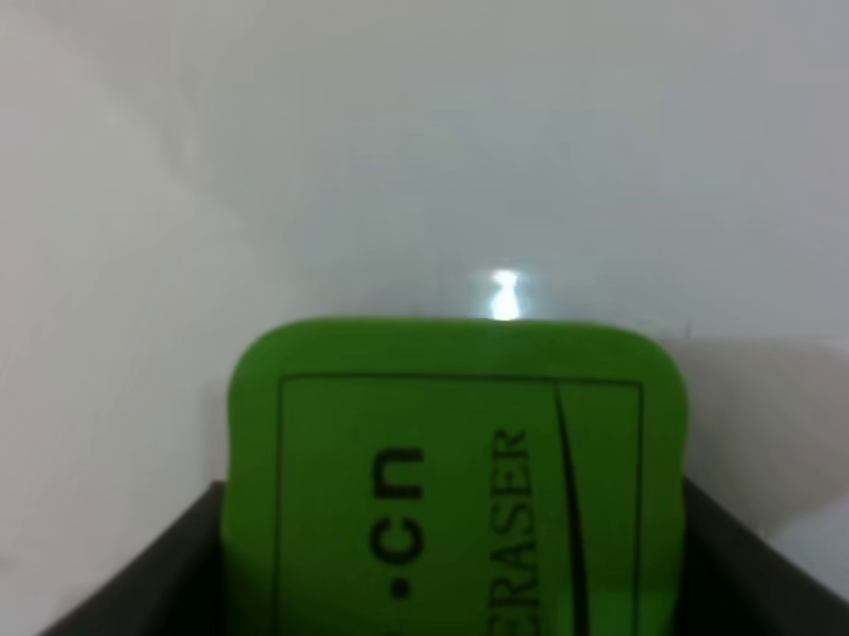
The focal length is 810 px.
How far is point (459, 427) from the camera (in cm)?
9.4
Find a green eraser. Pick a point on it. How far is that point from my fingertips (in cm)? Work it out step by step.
Where the fingertips would meet: pixel (444, 521), depth: about 12.0 cm
Green eraser: pixel (446, 477), depth: about 9.4 cm
Ahead = object depth - fingertip depth = 9.4 - 12.0 = -2.6 cm
Right of the fingertips: about 0.0 cm
Down from the fingertips: about -1.2 cm
Straight-line distance = sqrt(ahead^2 + right^2 + down^2) = sqrt((-2.6)^2 + 0.0^2 + (-1.2)^2) = 2.9 cm
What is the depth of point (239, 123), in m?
0.122
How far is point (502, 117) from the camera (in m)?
0.120
